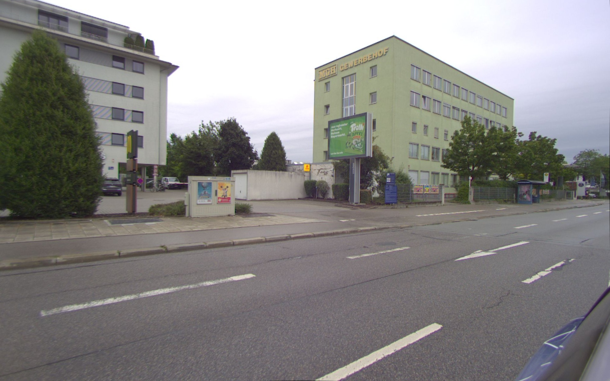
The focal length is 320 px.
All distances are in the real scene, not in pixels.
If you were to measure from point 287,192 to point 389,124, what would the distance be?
17.8m

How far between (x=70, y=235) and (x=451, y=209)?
22040 mm

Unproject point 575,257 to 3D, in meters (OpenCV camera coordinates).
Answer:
(6.42, 1.58, 7.37)

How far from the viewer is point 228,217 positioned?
12800mm

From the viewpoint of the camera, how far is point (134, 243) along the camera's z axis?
7.81 meters

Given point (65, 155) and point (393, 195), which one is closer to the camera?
point (65, 155)

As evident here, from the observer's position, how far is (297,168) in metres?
30.7

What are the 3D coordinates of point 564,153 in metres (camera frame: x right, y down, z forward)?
(38.92, -4.70, 46.63)

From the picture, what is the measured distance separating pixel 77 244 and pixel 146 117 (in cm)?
3304

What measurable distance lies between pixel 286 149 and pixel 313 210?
620 inches

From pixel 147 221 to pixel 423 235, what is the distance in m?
9.61

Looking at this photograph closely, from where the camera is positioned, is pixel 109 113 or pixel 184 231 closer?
pixel 184 231

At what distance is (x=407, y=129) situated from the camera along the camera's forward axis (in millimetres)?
39613

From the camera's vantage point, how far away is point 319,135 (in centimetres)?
4802

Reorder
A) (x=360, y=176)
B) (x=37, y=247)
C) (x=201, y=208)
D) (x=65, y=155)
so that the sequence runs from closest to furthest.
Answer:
(x=37, y=247), (x=65, y=155), (x=201, y=208), (x=360, y=176)

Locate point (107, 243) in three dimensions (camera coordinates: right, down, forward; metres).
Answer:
(-4.75, 1.35, 7.76)

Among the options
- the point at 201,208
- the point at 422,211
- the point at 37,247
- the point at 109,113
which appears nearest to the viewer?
the point at 37,247

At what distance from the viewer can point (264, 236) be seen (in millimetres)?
9529

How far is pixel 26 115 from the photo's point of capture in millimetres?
10068

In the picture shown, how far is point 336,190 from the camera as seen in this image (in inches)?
989

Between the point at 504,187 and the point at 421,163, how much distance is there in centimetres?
1009

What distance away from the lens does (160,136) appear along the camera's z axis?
37.9 metres

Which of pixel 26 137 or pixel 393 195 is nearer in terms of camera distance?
pixel 26 137
